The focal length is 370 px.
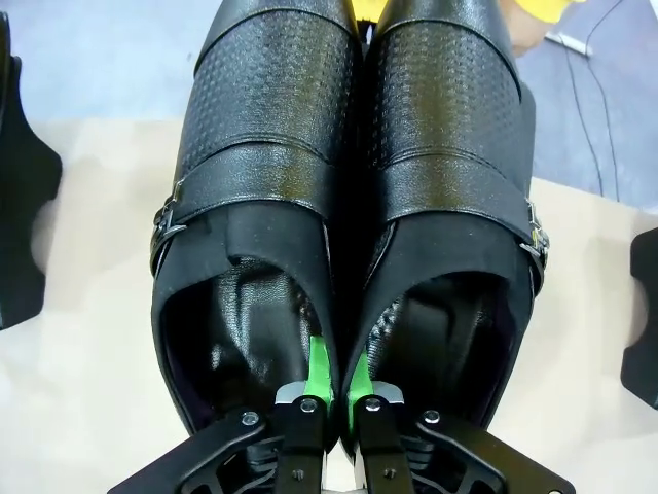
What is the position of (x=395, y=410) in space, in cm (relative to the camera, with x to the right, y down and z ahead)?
(1.9, 4.5, 10.1)

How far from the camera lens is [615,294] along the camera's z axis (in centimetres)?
30.0

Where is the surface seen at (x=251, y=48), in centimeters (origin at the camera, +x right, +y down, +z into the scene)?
(-2.8, -7.4, 11.8)

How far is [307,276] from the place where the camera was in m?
0.105

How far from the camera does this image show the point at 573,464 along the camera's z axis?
28.0 centimetres

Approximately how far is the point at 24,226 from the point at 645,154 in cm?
186.9

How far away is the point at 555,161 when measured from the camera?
112.6 cm

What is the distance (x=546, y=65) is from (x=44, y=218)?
160.5cm

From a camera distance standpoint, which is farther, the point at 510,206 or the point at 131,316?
the point at 131,316

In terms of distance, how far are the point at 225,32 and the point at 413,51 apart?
0.238 feet

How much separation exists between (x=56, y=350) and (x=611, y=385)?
56.9 cm

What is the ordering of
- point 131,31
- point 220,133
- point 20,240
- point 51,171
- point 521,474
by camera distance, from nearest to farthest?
point 521,474, point 220,133, point 20,240, point 51,171, point 131,31

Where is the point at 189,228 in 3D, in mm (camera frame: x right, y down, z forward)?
(-43, -8, 109)

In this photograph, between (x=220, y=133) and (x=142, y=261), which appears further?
(x=142, y=261)

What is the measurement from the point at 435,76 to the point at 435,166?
0.118 feet

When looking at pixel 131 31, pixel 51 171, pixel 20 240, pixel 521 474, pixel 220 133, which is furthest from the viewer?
pixel 131 31

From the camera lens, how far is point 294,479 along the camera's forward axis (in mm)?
73

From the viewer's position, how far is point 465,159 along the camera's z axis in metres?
0.108

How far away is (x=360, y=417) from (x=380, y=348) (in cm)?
3.8

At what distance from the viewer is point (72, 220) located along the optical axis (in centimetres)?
31.0

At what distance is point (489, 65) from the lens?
4.64 inches

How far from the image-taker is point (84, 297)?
30.2 centimetres

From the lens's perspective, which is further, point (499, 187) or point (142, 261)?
point (142, 261)
